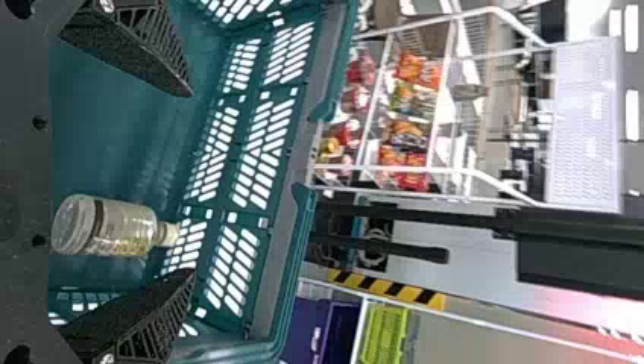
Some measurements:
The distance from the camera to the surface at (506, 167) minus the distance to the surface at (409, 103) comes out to 611.0 centimetres.
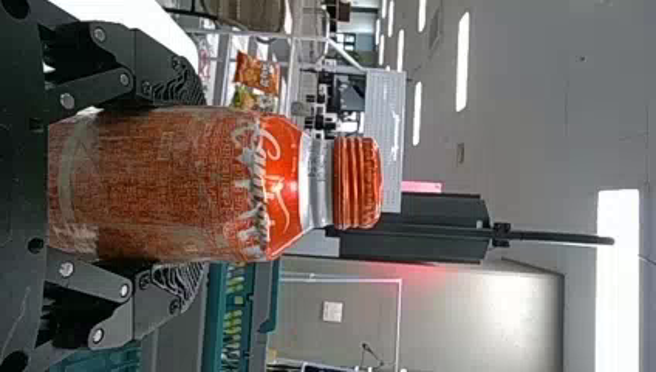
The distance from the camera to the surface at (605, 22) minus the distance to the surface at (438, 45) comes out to -358.3 centimetres.
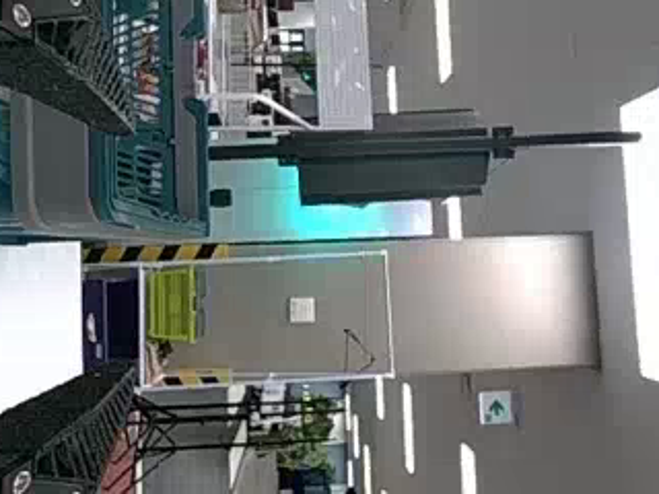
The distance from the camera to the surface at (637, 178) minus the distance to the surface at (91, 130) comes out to 175.3 centimetres.
